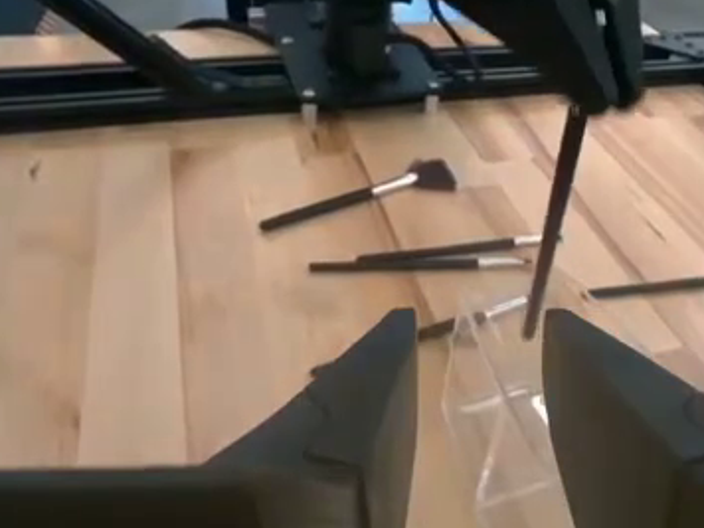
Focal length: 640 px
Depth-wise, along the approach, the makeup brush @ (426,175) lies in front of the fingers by 36.8 centimeters.
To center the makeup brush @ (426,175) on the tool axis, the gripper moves 1.0 centimeters left and 7.6 centimeters down.
